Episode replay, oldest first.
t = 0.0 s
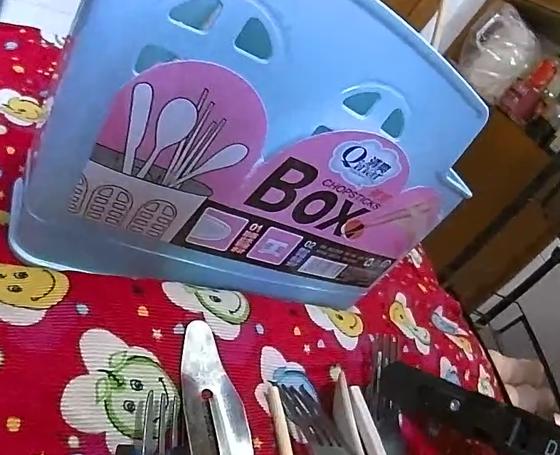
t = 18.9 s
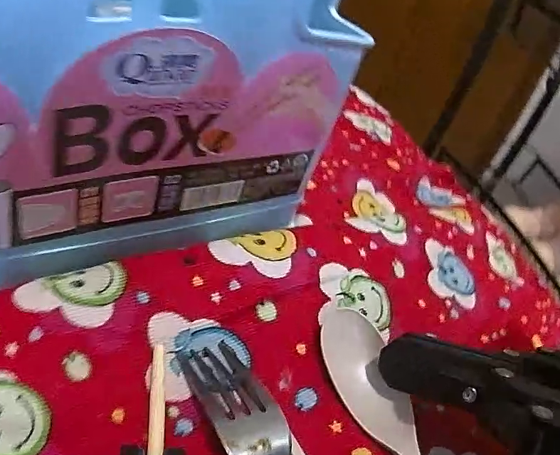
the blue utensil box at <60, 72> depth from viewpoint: 9.9 centimeters
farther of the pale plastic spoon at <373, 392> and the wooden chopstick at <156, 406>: The pale plastic spoon
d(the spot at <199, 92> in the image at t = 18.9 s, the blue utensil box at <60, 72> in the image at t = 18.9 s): 4.1 centimeters
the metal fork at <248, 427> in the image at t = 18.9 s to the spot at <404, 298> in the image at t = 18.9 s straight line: 10.7 centimeters
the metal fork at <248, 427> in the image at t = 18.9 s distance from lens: 12.0 centimeters
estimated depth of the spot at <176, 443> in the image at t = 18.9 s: 11.6 centimeters
